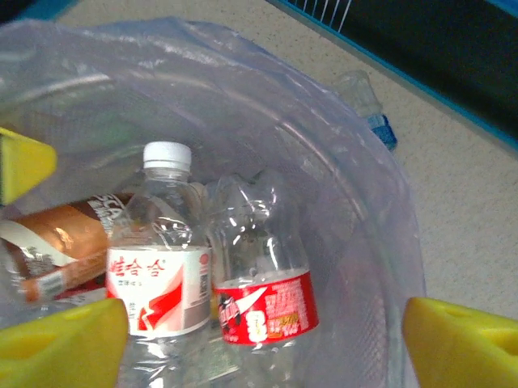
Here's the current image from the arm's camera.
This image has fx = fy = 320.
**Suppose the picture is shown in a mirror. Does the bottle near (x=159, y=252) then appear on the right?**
yes

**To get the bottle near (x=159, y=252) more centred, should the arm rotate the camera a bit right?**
no

